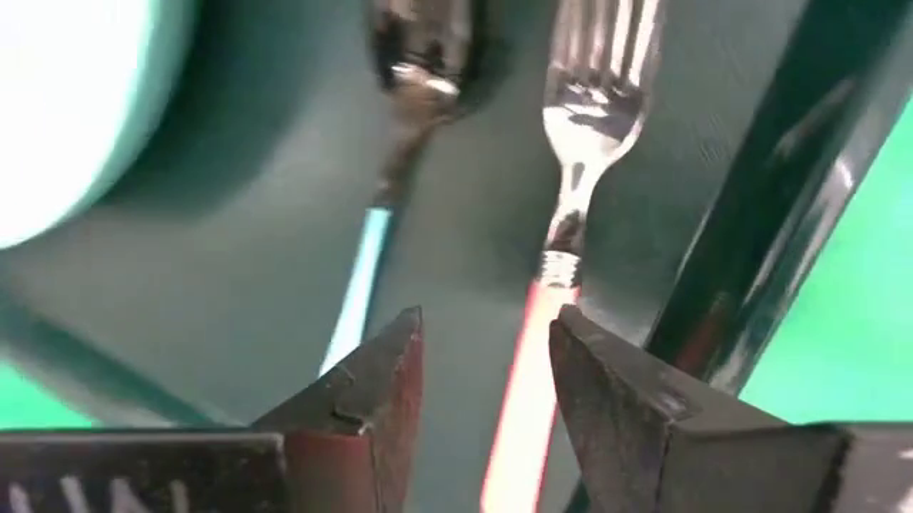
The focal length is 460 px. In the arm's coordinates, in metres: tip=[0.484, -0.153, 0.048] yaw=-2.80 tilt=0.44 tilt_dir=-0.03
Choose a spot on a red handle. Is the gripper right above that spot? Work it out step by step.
Red handle: at (517, 392)
Where the gripper would land: (536, 292)
Error right in the image ≈ -0.004 m
Error up in the image ≈ -0.033 m
Image right, in the arm's axes = (cos(yaw), sin(yaw)) = (cos(-2.80), sin(-2.80)) = (-0.942, -0.335)
Image up, in the arm's axes = (-sin(yaw), cos(yaw)) = (0.335, -0.942)
Move = error right × image right + error up × image up = -0.004 × (-0.942, -0.335) + (-0.033) × (0.335, -0.942) = (-0.007, 0.032) m
Target = tip + move = (0.484, -0.153) + (-0.007, 0.032) = (0.477, -0.121) m
Length of the move = √((-0.007)² + 0.032²) = 0.033 m
Lined up (within 0.02 m)? 0.033 ≥ 0.02, so no
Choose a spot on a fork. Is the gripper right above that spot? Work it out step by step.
Fork: at (572, 170)
Where the gripper would land: (536, 292)
Error right in the image ≈ 0.009 m
Error up in the image ≈ 0.037 m
Image right, in the arm's axes = (cos(yaw), sin(yaw)) = (cos(-2.80), sin(-2.80)) = (-0.942, -0.335)
Image up, in the arm's axes = (-sin(yaw), cos(yaw)) = (0.335, -0.942)
Move = error right × image right + error up × image up = 0.009 × (-0.942, -0.335) + 0.037 × (0.335, -0.942) = (0.004, -0.038) m
Target = tip + move = (0.484, -0.153) + (0.004, -0.038) = (0.488, -0.191) m
Length of the move = √(0.004² + (-0.038)²) = 0.038 m
Lined up (within 0.02 m)? 0.038 ≥ 0.02, so no
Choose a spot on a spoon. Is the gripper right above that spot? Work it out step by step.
Spoon: at (368, 264)
Where the gripper would land: (536, 292)
Error right in the image ≈ -0.062 m
Error up in the image ≈ 0.003 m
Image right, in the arm's axes = (cos(yaw), sin(yaw)) = (cos(-2.80), sin(-2.80)) = (-0.942, -0.335)
Image up, in the arm's axes = (-sin(yaw), cos(yaw)) = (0.335, -0.942)
Move = error right × image right + error up × image up = -0.062 × (-0.942, -0.335) + 0.003 × (0.335, -0.942) = (0.059, 0.018) m
Target = tip + move = (0.484, -0.153) + (0.059, 0.018) = (0.543, -0.135) m
Length of the move = √(0.059² + 0.018²) = 0.062 m
Lined up (within 0.02 m)? 0.062 ≥ 0.02, so no
